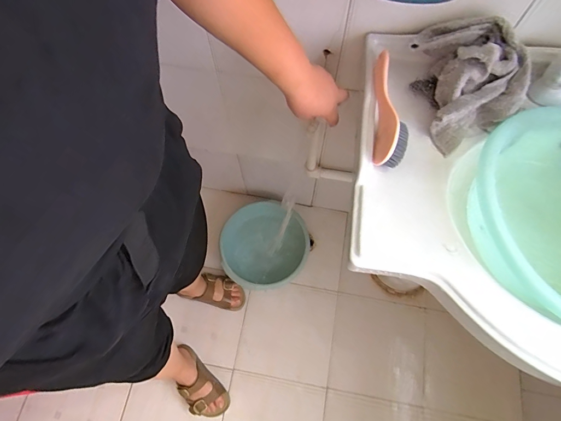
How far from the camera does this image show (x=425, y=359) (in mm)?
1096

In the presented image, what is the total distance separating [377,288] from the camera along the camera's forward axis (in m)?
1.151

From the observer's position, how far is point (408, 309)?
113.5 cm

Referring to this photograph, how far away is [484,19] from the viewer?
457 millimetres

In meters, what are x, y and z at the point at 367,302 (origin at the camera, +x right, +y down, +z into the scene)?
(0.298, 0.317, 1.139)

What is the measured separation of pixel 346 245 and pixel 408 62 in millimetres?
751

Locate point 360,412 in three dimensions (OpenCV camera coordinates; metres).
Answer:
(0.249, 0.633, 1.036)

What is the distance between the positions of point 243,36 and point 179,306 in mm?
947

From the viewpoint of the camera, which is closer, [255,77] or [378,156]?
[378,156]

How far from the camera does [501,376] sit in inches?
41.17

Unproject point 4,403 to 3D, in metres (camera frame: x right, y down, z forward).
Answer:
(-0.865, 0.603, 1.035)

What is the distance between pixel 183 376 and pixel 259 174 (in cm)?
64.8

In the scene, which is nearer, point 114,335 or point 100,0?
point 100,0

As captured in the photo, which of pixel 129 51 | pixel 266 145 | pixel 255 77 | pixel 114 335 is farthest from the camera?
pixel 266 145

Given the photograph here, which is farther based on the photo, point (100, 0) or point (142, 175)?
point (142, 175)

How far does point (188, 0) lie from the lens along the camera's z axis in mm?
355

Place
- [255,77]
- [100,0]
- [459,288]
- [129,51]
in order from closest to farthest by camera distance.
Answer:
[100,0] < [129,51] < [459,288] < [255,77]

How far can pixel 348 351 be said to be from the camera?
3.598ft

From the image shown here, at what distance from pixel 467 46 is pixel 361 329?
908 millimetres

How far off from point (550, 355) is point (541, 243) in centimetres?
20.2

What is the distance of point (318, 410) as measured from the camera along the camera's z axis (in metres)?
1.022

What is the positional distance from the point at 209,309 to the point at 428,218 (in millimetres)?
860

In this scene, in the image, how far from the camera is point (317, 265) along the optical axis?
3.873ft
